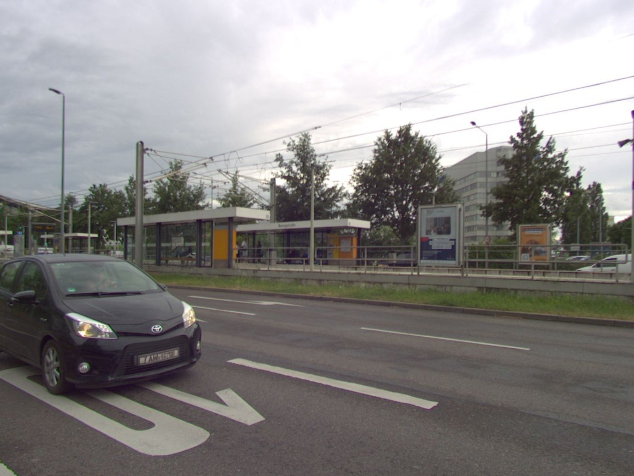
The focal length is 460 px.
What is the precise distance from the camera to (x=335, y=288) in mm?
15918

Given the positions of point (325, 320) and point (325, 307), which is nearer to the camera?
point (325, 320)

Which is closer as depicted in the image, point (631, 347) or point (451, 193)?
point (631, 347)

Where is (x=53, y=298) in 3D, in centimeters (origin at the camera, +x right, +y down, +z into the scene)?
(-306, 68, 516)

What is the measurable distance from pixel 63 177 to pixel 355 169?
23720 millimetres

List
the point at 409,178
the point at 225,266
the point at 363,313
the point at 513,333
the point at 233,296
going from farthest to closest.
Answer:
the point at 409,178, the point at 225,266, the point at 233,296, the point at 363,313, the point at 513,333

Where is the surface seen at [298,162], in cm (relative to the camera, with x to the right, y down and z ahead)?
(-203, -788, 4928)

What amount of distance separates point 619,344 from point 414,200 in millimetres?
33507

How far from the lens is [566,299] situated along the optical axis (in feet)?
36.8

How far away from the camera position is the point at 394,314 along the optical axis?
36.1 ft

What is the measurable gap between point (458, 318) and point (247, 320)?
4717 millimetres

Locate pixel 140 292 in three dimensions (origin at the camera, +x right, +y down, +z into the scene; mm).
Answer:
(-2340, 702, 5917)

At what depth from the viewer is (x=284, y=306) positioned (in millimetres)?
12653

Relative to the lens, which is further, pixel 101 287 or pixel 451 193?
pixel 451 193

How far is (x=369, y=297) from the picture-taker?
13.5 m

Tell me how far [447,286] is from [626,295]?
14.3 ft

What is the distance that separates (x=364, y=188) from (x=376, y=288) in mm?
26595

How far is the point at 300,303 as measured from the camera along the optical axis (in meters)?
13.6

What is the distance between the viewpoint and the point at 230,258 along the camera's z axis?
20.4 metres

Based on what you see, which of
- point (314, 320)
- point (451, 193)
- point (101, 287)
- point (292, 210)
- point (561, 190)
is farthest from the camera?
point (292, 210)

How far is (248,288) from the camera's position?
16.7 metres

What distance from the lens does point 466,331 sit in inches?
340

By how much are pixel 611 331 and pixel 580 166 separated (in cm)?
2845
